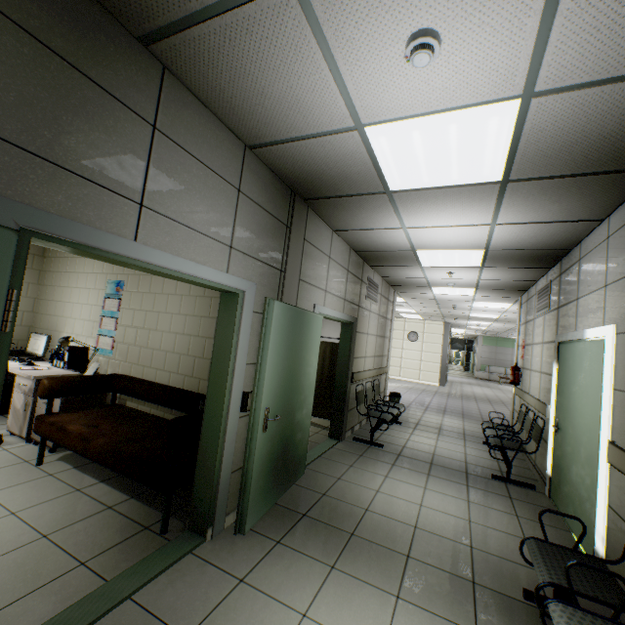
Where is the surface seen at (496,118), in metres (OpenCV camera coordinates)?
(1.18, -1.24, 2.00)

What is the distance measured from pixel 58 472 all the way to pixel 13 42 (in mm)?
3807

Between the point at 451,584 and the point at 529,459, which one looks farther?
the point at 529,459

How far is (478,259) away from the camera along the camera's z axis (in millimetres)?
4977

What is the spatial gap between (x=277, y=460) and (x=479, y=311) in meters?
9.85

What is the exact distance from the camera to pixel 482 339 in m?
23.7

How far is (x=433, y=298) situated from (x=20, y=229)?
9276 mm

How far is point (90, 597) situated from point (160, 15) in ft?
10.9

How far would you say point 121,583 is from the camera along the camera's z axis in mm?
2037

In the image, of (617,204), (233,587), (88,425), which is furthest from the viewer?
(88,425)

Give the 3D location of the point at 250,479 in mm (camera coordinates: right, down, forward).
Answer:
(-533, 1438, 2684)

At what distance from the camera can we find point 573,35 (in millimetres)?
1443

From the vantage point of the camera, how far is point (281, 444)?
3225mm

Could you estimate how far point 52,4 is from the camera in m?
1.40

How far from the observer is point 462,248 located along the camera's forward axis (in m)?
4.55

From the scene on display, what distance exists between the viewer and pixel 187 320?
13.0 ft

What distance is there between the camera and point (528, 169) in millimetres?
2490

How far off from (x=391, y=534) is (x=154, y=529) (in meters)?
2.11

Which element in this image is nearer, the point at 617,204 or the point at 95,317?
the point at 617,204

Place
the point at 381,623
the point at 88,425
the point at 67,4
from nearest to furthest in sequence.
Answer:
the point at 67,4 → the point at 381,623 → the point at 88,425

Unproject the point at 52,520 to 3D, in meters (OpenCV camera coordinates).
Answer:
(-2.16, 1.73, 2.59)

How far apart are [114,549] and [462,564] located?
2.80 m

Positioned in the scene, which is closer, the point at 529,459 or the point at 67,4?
the point at 67,4
